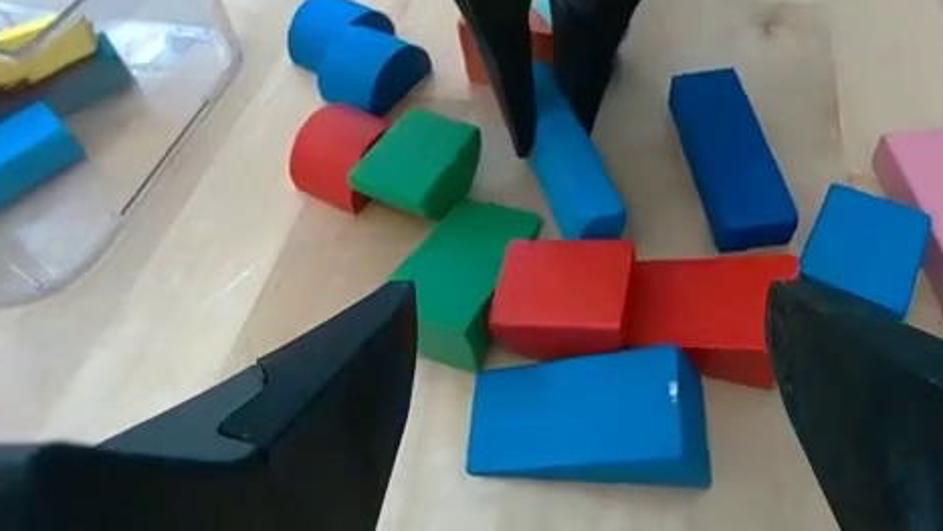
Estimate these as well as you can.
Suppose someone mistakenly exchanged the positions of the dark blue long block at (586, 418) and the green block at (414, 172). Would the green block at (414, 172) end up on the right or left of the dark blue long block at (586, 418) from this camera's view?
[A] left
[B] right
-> B
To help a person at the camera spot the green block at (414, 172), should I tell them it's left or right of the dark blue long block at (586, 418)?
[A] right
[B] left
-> B
